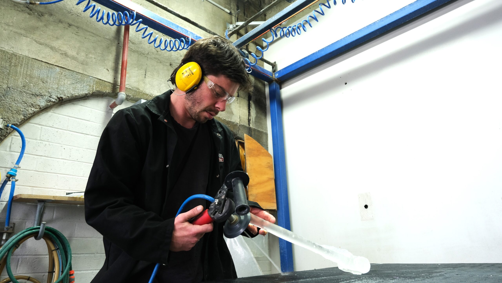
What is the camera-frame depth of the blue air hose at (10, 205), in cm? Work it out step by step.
Opposite edges: (14, 177), (6, 226)
True size across the line of sight ≈ 28.7 cm
Size in pixels = √((14 − 6)² + (226 − 177)²) = 50 px
Focal length ≈ 310 px
Depth = focal length × true size / size in pixels = 310 × 28.7 / 50 = 177.9 cm
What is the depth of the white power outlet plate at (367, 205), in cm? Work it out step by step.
Opposite edges: (363, 193), (367, 220)
True size across the line of sight ≈ 23.5 cm
Size in pixels = √((367 − 363)² + (220 − 193)²) = 27 px
Depth = focal length × true size / size in pixels = 310 × 23.5 / 27 = 269.8 cm
